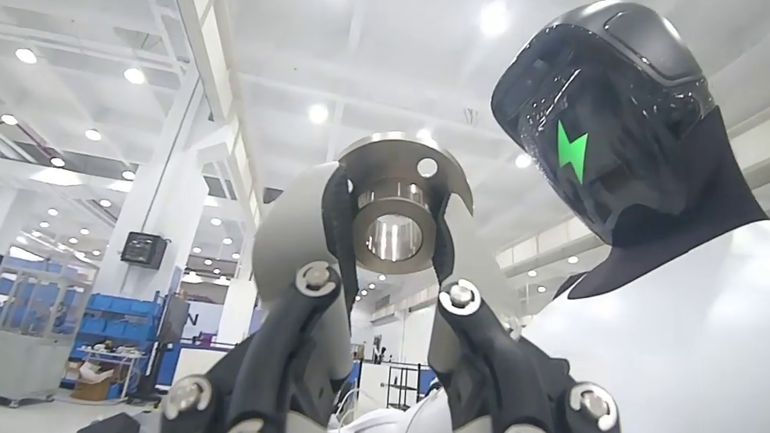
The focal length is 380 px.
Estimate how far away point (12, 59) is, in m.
5.441
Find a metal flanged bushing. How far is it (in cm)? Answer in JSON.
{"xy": [402, 178], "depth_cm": 12.7}
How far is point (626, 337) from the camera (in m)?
0.246
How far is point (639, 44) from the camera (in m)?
0.313
